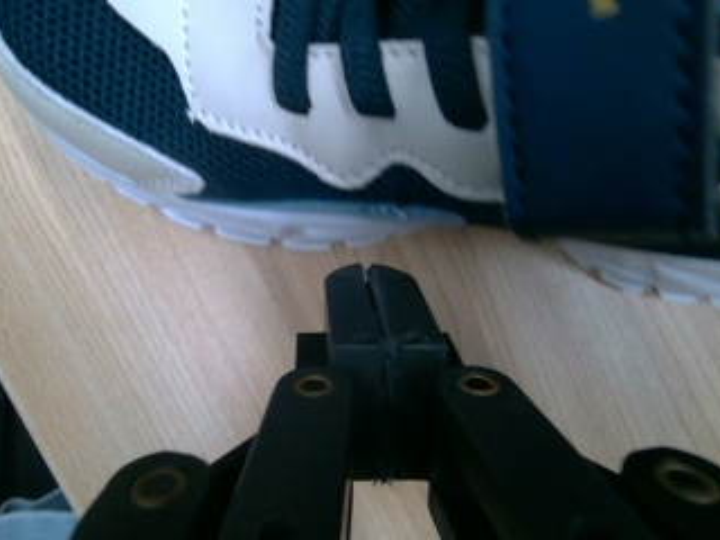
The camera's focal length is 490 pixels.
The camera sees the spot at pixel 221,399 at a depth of 14.1 cm.
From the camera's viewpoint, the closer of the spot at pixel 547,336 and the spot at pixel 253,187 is the spot at pixel 253,187.
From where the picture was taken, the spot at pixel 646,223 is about 5.4 cm away.
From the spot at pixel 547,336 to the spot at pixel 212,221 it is 10.2 cm.
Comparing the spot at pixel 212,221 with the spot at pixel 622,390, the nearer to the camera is the spot at pixel 212,221.
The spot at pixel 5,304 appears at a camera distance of 13.4 cm.
